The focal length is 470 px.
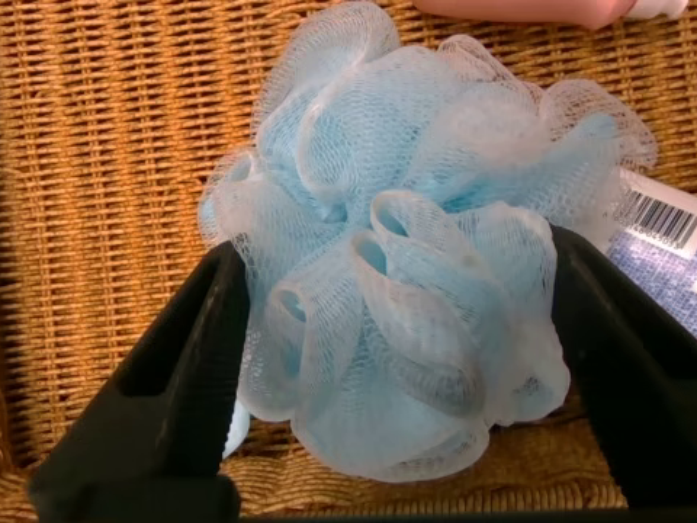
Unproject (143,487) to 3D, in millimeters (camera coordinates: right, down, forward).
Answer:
(-27, 30, 61)

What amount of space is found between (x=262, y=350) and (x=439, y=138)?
2.73 inches

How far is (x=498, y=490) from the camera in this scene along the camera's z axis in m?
0.166

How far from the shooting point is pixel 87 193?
0.751 feet

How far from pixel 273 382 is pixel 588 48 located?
208mm

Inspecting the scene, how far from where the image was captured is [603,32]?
216mm

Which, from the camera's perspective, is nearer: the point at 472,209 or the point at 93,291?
the point at 472,209

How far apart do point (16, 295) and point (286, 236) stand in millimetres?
185

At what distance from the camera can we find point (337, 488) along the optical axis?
183 millimetres

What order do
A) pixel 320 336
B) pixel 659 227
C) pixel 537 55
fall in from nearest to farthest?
pixel 320 336 < pixel 659 227 < pixel 537 55

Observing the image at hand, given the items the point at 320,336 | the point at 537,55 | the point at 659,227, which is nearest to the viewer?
the point at 320,336

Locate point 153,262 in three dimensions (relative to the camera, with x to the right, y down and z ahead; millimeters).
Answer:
(-94, 0, 227)

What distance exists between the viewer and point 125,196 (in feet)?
0.748

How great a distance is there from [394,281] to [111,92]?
0.194m

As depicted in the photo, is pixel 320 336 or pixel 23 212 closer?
pixel 320 336

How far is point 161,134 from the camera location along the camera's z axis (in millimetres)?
227

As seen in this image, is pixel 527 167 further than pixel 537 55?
No

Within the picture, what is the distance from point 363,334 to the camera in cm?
11.2

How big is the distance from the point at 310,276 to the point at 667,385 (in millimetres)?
74

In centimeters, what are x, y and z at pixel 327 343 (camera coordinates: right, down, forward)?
(-0.5, 2.0, 11.3)

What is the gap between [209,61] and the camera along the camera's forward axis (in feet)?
0.743

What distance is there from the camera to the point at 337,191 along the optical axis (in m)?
0.119

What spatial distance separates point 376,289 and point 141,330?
16.2cm
